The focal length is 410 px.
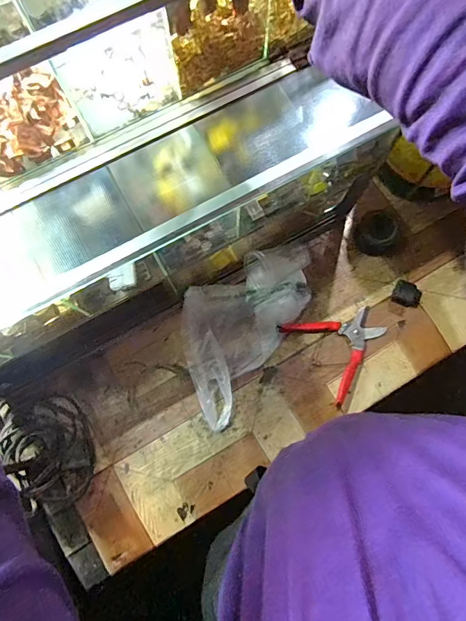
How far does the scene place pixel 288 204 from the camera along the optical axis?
0.637 m

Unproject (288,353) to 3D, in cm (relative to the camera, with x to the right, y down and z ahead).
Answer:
(8.5, 6.5, 62.3)

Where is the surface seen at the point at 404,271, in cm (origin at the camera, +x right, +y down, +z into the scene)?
(27.3, -6.1, 65.1)

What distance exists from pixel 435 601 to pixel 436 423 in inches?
6.62

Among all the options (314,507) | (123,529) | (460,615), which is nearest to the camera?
(460,615)

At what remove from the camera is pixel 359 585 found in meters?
0.237

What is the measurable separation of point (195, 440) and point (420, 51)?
52.5cm

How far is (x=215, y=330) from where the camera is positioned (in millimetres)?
602

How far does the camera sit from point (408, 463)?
0.320m

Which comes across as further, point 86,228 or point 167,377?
point 167,377

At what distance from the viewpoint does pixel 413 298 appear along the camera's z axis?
0.635 metres

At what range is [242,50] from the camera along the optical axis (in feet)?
1.334

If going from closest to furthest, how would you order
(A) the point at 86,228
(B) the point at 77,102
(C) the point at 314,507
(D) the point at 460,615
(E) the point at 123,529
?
(D) the point at 460,615 → (C) the point at 314,507 → (B) the point at 77,102 → (A) the point at 86,228 → (E) the point at 123,529

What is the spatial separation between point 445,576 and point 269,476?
0.218 metres

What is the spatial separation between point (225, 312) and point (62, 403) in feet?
0.902

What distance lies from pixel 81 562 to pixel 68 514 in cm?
6.5

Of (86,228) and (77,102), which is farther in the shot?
(86,228)

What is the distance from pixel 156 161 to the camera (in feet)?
1.676

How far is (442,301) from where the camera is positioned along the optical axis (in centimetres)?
62.9

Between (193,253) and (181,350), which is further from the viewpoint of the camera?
(181,350)

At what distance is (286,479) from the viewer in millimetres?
392

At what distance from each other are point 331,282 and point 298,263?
60 millimetres

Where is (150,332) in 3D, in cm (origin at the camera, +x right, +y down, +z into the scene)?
(-12.7, 3.4, 63.2)
